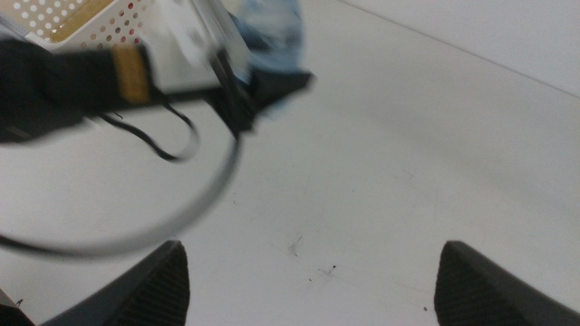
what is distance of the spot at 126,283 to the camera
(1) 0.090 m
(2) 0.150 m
1

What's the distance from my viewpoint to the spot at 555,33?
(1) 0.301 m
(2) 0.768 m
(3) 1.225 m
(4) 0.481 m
4

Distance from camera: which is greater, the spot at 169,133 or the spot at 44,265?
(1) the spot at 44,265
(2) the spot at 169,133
2

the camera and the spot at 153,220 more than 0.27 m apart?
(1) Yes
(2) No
1

